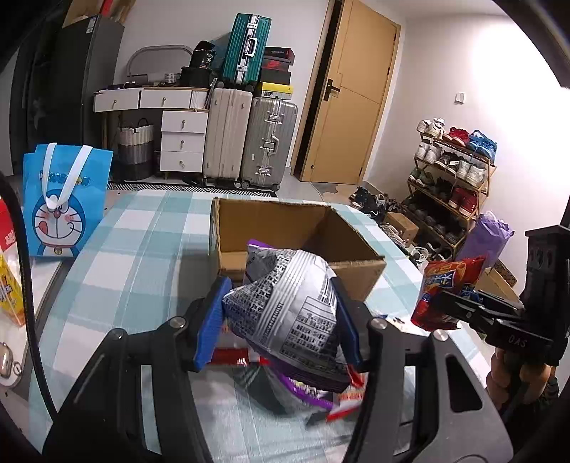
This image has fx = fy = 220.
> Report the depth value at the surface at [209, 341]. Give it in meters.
0.074 m
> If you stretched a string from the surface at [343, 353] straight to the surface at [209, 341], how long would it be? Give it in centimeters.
5.4 cm
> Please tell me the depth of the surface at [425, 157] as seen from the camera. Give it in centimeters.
208.7 cm
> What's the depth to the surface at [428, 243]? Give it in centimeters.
203.9 cm
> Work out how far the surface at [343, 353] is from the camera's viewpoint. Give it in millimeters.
77 mm
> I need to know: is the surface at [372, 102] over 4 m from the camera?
no
